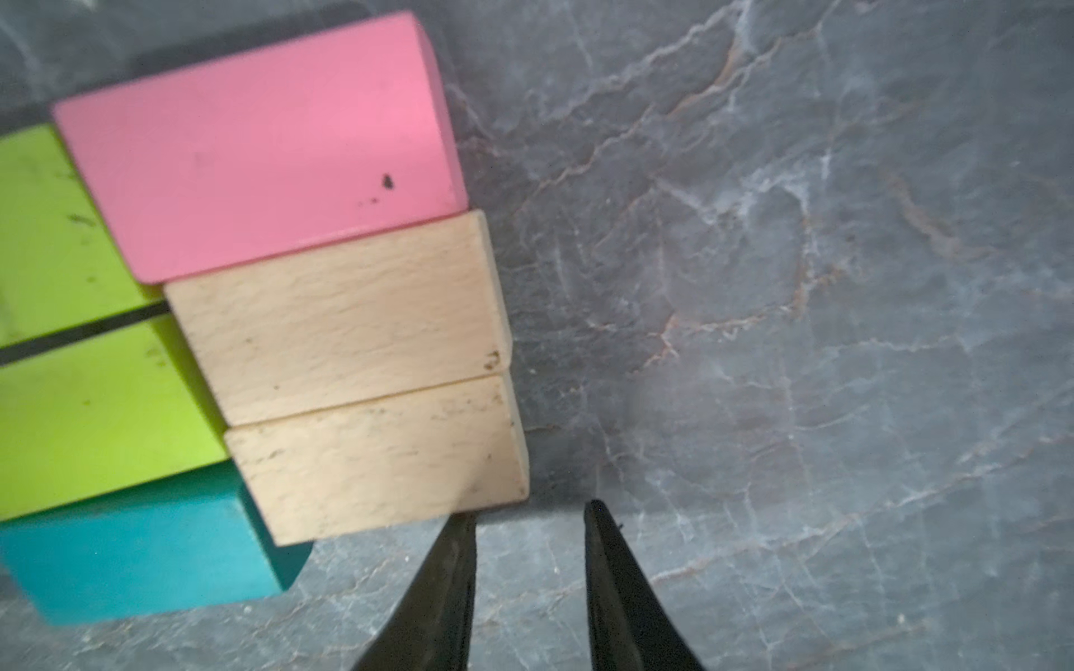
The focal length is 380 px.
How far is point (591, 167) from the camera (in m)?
0.08
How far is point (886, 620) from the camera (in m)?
0.12
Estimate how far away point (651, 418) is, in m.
0.09
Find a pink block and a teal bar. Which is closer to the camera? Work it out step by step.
Pink block: pixel (285, 147), depth: about 6.2 cm
Teal bar: pixel (162, 546), depth: about 8.4 cm
Depths: 6.2 < 8.4
Closer: pink block
